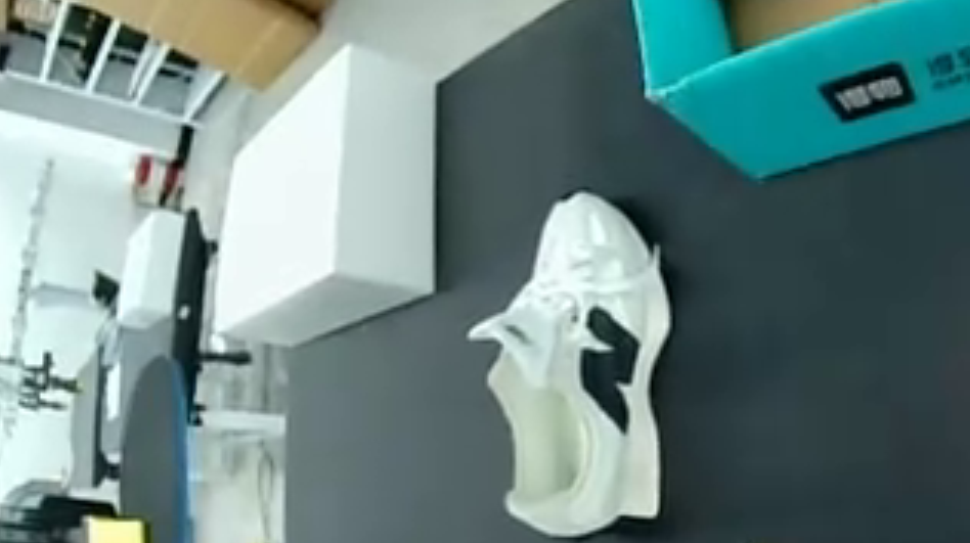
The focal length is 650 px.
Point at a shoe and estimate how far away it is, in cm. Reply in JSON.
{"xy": [578, 363], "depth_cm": 48.7}
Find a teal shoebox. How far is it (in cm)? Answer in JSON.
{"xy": [940, 72], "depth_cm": 31.3}
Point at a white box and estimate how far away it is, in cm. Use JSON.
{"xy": [333, 197], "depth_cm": 68.9}
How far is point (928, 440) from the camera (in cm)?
36.6
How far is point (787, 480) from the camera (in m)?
0.437
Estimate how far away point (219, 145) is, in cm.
404.4
